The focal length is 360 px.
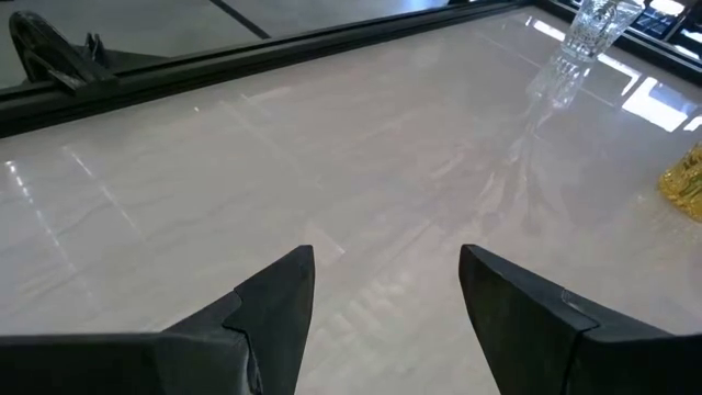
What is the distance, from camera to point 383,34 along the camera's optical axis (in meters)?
0.389

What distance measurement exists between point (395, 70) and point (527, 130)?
0.140 meters

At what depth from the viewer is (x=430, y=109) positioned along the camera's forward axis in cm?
32.2

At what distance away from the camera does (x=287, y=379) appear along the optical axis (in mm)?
81

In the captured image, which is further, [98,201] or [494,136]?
[494,136]

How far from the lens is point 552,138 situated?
33.7cm

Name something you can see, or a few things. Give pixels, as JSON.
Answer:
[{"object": "clear glass vase", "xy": [593, 26]}]

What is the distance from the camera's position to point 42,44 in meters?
0.219

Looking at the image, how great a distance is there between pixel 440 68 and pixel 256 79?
0.652 ft

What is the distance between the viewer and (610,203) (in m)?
0.290

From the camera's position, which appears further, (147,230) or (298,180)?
(298,180)

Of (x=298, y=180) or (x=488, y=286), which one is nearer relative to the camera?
(x=488, y=286)

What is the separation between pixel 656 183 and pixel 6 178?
485mm

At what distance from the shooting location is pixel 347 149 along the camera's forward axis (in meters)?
0.260

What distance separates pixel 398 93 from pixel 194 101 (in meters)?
0.173

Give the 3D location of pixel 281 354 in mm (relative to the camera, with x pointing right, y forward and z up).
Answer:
(-16, 75, -33)

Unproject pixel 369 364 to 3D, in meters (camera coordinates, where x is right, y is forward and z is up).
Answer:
(0.007, 0.164, -0.076)

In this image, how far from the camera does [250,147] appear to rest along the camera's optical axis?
9.42 inches
